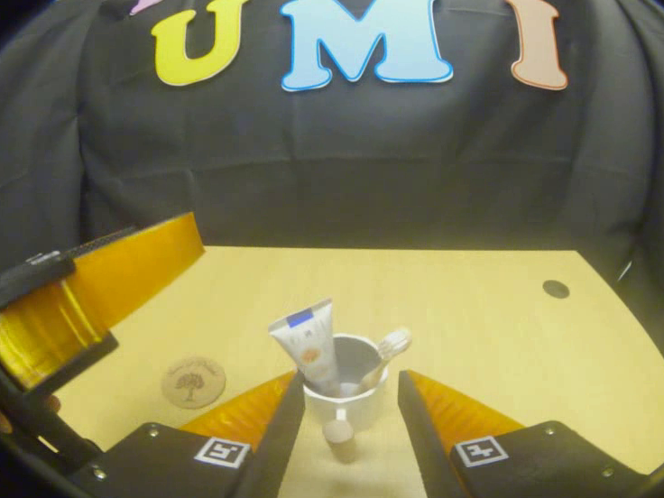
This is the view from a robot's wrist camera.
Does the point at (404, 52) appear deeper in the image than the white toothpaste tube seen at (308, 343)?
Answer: Yes.
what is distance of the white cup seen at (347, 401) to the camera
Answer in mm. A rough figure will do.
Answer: 188
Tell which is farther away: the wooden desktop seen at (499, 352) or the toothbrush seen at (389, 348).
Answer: wooden desktop
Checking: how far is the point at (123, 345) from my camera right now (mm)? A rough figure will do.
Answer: 345
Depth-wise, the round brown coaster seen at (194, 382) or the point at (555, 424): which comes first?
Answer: point at (555, 424)
